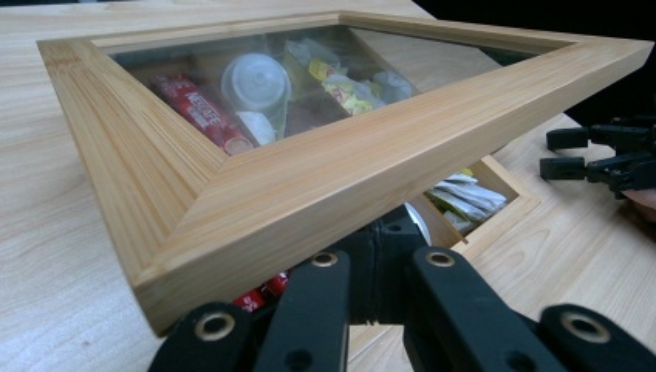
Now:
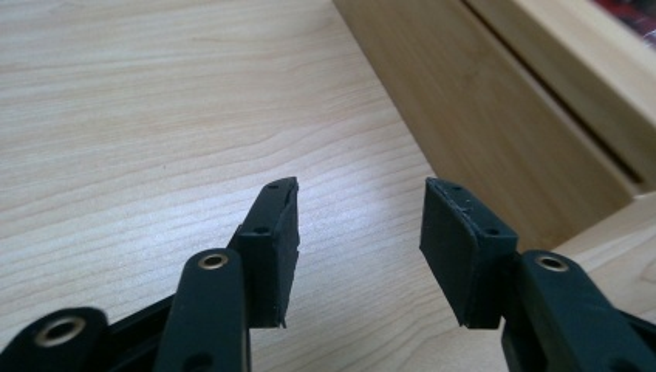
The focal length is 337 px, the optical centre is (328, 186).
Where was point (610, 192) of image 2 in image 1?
out of view
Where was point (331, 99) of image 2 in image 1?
[70, 285]
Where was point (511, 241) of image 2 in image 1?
on the gripper
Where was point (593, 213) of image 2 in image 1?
out of view
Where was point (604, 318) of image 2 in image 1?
on the gripper
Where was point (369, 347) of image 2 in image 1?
out of view
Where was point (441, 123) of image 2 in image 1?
hidden
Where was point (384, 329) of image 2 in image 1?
out of view
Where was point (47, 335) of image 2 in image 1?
on the gripper
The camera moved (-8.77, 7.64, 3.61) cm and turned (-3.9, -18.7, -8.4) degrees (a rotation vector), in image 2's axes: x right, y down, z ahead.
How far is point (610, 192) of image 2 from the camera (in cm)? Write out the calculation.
Same point in image 1: out of view, so can't triangulate
Estimated depth ≈ 9.1 cm
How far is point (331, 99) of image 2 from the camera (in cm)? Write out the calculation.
Same point in image 1: (70, 285)
Lens distortion: small
Without the rotation = (70, 285) rotated by (3.9, 18.7, 8.4) degrees = (208, 222)
Shift in x = 208 − 331 = -123 px
Pixels from centre = 208 − 328 = -120 px
Depth = (focal length × move right − pixels from centre × move ahead) / shift = (337 × (-8.77) − (-120) × 3.61) / (-123) = (-2955.49 − (-433.2)) / (-123) = -2522.29 / (-123) = 20.5 cm
